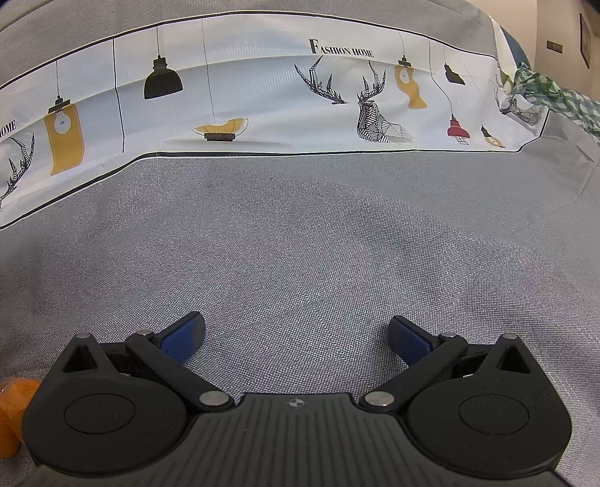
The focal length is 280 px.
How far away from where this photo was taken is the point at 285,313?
0.150 meters

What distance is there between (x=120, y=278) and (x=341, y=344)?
0.146 metres

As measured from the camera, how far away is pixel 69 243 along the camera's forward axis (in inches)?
6.95

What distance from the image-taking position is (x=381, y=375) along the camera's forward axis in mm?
122

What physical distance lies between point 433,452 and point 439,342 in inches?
2.38

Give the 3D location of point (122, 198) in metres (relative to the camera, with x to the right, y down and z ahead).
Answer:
(-0.160, -0.048, 0.215)

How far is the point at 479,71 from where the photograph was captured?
19.65 inches

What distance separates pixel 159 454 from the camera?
36mm

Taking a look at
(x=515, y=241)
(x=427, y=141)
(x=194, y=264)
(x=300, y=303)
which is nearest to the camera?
(x=300, y=303)

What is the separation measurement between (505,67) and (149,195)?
1042mm

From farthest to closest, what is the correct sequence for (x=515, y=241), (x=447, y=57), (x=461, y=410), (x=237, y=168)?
(x=447, y=57), (x=237, y=168), (x=515, y=241), (x=461, y=410)

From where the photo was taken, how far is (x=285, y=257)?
0.184 metres

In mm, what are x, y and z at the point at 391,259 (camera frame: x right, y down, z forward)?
(63, 6, 184)

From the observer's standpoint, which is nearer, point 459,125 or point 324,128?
point 324,128

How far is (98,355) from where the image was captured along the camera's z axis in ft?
0.217

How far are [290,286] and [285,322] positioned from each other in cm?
2.6

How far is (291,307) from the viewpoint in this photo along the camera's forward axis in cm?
15.3

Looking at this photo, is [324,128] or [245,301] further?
[324,128]

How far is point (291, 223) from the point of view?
0.213 metres

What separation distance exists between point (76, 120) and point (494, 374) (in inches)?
18.92

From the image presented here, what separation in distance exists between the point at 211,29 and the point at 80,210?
11.98 inches

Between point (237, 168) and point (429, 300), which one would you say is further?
point (237, 168)

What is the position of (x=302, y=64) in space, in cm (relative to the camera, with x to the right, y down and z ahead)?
(0.5, -28.7, 36.1)
